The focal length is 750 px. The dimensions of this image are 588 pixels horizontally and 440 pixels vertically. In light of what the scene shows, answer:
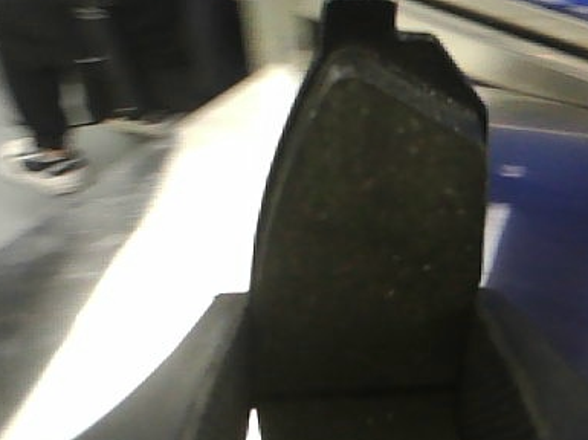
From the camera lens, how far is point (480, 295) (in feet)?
0.372

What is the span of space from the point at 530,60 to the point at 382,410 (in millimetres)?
587

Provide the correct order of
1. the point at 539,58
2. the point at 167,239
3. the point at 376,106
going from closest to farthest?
the point at 376,106
the point at 167,239
the point at 539,58

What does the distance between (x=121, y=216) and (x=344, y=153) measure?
450 millimetres

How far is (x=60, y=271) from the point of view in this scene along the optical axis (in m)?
0.504

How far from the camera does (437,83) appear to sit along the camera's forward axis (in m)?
0.111

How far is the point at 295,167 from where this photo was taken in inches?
4.25

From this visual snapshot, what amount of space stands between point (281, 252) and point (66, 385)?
0.346 meters

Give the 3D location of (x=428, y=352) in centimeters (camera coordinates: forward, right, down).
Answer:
(11.6, 2.1, 2.0)

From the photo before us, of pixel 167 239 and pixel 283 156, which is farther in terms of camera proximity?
pixel 167 239

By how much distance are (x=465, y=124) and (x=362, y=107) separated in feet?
0.052

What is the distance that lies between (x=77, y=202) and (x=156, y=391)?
0.494m

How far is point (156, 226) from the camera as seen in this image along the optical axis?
1.718 feet

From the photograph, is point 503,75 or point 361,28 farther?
point 503,75

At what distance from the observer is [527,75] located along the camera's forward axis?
2.145 ft

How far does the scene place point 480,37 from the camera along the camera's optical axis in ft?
2.207

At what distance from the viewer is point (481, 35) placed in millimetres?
674

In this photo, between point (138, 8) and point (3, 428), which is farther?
point (138, 8)

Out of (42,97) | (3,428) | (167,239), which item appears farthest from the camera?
(42,97)

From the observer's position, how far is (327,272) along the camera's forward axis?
113 mm

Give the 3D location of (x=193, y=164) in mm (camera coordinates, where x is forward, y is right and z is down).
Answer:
(580, -76, -43)

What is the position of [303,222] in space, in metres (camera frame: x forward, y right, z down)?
(0.110, 0.001, 0.000)
